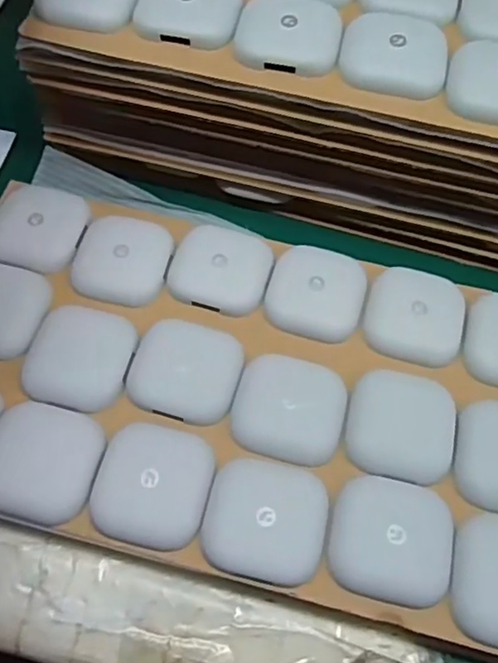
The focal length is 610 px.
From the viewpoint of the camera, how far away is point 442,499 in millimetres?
356

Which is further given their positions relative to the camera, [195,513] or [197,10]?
[197,10]

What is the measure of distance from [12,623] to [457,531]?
10.19 inches

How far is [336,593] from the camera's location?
34.0 cm

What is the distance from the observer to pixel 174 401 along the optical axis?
1.246 feet

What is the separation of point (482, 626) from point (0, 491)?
274 millimetres

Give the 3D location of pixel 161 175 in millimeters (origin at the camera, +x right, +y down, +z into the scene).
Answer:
(-68, -122, 473)

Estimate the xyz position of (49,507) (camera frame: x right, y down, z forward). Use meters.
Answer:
(-0.111, 0.098, 0.346)

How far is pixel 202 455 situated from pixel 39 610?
0.127 m

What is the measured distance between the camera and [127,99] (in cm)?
41.5

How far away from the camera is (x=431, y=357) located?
39.0 cm

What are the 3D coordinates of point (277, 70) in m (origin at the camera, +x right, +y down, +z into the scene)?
(0.018, -0.164, 0.377)

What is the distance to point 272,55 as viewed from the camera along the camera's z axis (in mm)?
377

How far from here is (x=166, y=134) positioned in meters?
0.435

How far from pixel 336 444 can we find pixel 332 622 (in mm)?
100

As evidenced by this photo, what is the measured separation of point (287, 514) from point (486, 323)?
183 millimetres

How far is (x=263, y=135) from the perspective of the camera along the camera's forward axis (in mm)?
405

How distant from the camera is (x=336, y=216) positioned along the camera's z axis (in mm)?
468

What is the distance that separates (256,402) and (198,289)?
90 millimetres

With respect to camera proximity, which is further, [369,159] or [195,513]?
[369,159]

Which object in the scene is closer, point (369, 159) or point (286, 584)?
point (286, 584)
